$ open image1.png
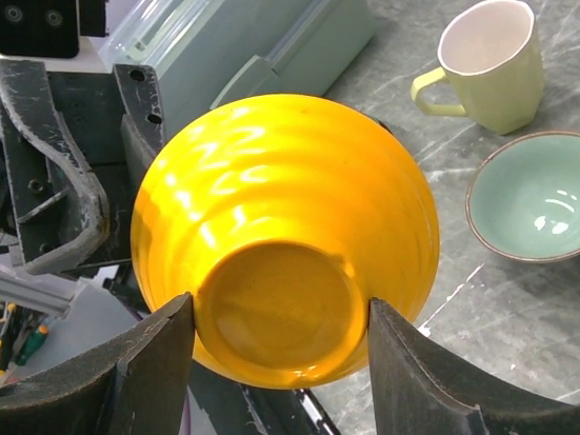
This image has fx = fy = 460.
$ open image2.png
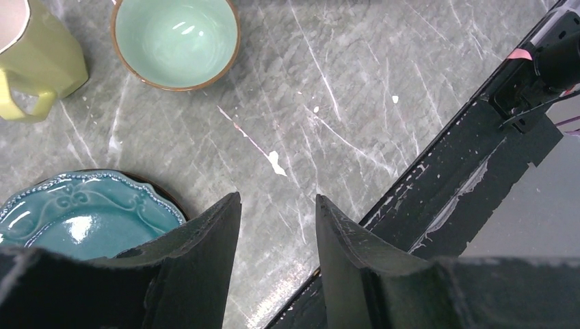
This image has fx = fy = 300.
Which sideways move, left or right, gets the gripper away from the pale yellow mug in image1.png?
left

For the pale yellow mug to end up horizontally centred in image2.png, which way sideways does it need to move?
right

